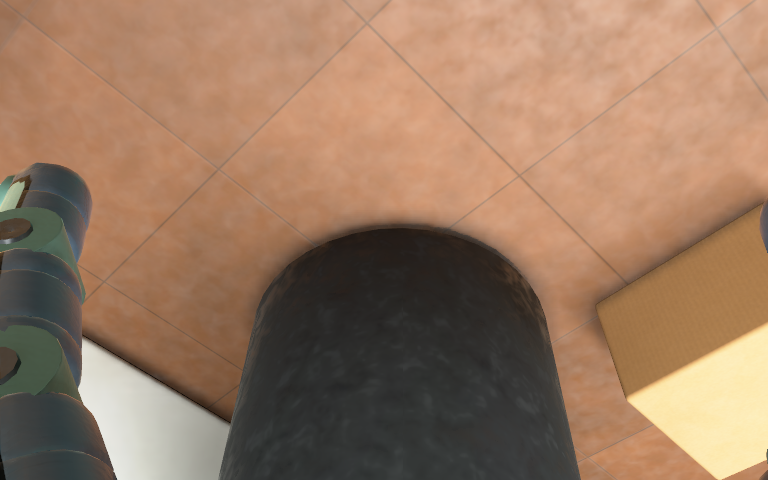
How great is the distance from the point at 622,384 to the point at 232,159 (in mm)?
883

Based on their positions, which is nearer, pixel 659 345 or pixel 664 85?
pixel 664 85

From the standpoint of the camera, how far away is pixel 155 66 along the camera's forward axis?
1.23 m

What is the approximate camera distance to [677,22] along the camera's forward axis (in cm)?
116.4

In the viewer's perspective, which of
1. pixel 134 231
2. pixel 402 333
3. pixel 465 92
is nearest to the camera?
pixel 402 333

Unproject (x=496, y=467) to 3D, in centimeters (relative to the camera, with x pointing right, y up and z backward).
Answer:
(16.2, -32.8, -98.8)

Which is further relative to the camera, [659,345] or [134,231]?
[134,231]

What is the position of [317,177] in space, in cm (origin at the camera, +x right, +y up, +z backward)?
(-13.2, 12.4, -136.3)

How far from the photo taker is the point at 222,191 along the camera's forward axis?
138.7 cm

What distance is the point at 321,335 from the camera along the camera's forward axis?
1198 mm

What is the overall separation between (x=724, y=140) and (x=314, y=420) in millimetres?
914

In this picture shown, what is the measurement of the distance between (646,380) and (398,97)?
2.341 ft

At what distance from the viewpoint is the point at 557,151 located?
51.82 inches

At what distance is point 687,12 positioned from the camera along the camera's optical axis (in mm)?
1154

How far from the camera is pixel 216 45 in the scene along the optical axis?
120.6cm

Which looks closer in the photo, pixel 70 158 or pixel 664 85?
pixel 664 85

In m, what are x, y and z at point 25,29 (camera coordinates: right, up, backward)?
(-0.625, 0.367, -1.197)

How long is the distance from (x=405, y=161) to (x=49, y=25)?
676 millimetres

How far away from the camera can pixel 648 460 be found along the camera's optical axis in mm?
1878

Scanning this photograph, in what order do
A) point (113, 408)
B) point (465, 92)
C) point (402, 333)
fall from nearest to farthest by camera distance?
point (402, 333) < point (465, 92) < point (113, 408)

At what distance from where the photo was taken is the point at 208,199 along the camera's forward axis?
140.0cm

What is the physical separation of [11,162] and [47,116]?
14.3cm

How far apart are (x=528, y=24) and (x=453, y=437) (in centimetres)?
69.3
